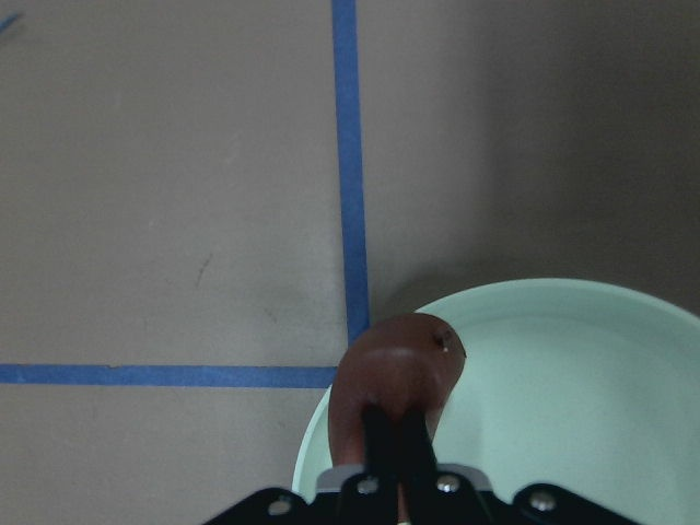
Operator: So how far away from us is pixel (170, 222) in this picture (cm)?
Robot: Roughly 23.1 cm
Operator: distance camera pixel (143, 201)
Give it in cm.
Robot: Roughly 23.2 cm
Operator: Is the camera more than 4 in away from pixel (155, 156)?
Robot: Yes
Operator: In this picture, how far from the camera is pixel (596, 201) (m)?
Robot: Roughly 0.205 m
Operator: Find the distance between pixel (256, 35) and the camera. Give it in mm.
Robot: Roughly 217 mm
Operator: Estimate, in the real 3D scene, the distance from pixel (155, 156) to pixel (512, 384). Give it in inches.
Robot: Roughly 7.3 in
